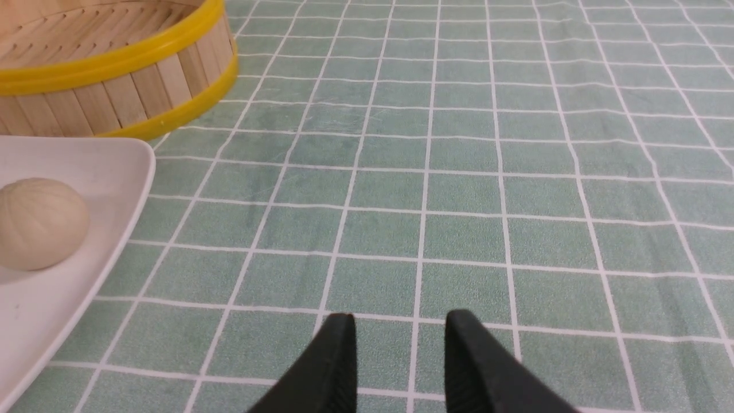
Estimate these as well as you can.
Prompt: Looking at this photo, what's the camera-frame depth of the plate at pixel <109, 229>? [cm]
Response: 30.1cm

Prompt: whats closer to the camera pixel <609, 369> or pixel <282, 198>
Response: Pixel <609, 369>

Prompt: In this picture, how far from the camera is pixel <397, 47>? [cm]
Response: 47.4cm

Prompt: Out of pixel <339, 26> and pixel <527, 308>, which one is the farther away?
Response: Pixel <339, 26>

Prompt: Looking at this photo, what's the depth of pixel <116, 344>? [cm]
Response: 25.3cm

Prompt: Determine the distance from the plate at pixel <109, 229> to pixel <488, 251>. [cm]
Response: 21.7cm

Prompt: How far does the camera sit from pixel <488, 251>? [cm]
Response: 29.0cm

